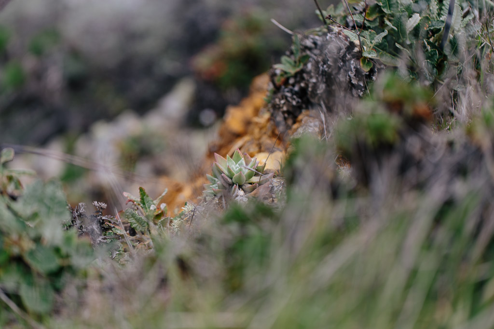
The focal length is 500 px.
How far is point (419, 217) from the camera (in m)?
0.42
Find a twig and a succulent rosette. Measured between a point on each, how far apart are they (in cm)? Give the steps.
Twig: pixel (124, 232), depth ≈ 54.3 cm
Succulent rosette: pixel (235, 175), depth ≈ 60.2 cm
Gap across the image ≈ 13.4 cm
Depth gap = 60.2 - 54.3 = 5.9 cm
Straight-line distance = √(gap across the image² + depth gap²) = √(13.4² + 5.9²) = 14.6 cm
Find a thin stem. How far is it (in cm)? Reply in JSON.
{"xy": [272, 147], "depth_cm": 59.4}
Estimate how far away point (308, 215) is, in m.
0.43
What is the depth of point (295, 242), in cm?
43.1
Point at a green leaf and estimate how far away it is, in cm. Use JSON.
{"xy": [42, 259], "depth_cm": 46.6}
